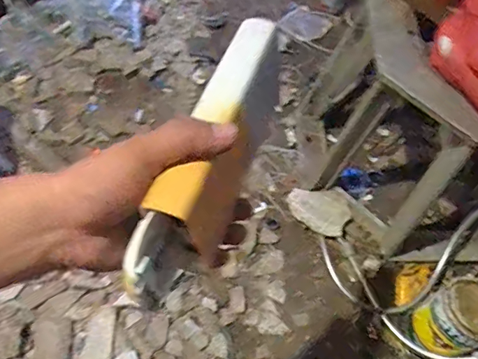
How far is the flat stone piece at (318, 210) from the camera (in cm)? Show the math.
Endpoints: (290, 212), (351, 212)
Actual size: about 12.3 cm
Apparent size = 351 - 290 = 61 px
Focal length: about 440 px
Depth = focal length * actual size / apparent size = 440 * 12.3 / 61 = 88.7 cm
